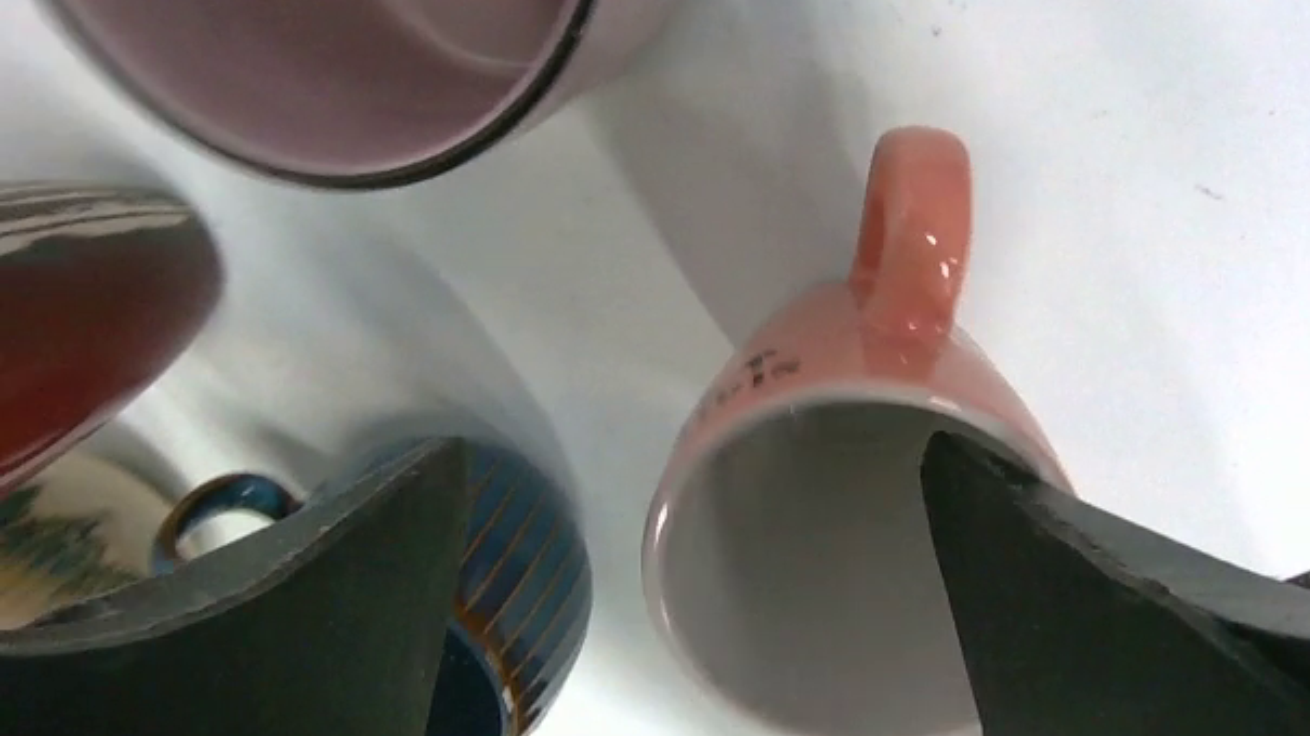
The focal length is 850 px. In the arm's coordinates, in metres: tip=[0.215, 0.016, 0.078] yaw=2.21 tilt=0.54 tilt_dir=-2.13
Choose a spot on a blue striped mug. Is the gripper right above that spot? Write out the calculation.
Blue striped mug: at (522, 600)
Where the gripper would land: (695, 453)
Gap right in the picture ≈ -0.046 m
Gap up in the picture ≈ -0.055 m
Picture right, in the arm's axes = (cos(yaw), sin(yaw)) = (cos(2.21), sin(2.21)) = (-0.597, 0.803)
Picture up, in the arm's axes = (-sin(yaw), cos(yaw)) = (-0.803, -0.597)
Move = gap right × picture right + gap up × picture up = -0.046 × (-0.597, 0.803) + (-0.055) × (-0.803, -0.597) = (0.072, -0.004) m
Goal = tip + move = (0.215, 0.016) + (0.072, -0.004) = (0.287, 0.012) m
Distance to move = √(0.072² + (-0.004)²) = 0.072 m
Lined up (within 0.02 m)? 0.072 ≥ 0.02, so no
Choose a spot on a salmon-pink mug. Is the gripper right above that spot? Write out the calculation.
Salmon-pink mug: at (795, 596)
Where the gripper would land: (695, 453)
Gap right in the picture ≈ 0.018 m
Gap up in the picture ≈ -0.036 m
Picture right, in the arm's axes = (cos(yaw), sin(yaw)) = (cos(2.21), sin(2.21)) = (-0.597, 0.803)
Picture up, in the arm's axes = (-sin(yaw), cos(yaw)) = (-0.803, -0.597)
Move = gap right × picture right + gap up × picture up = 0.018 × (-0.597, 0.803) + (-0.036) × (-0.803, -0.597) = (0.018, 0.036) m
Goal = tip + move = (0.215, 0.016) + (0.018, 0.036) = (0.233, 0.052) m
Distance to move = √(0.018² + 0.036²) = 0.040 m
Lined up (within 0.02 m)? 0.040 ≥ 0.02, so no
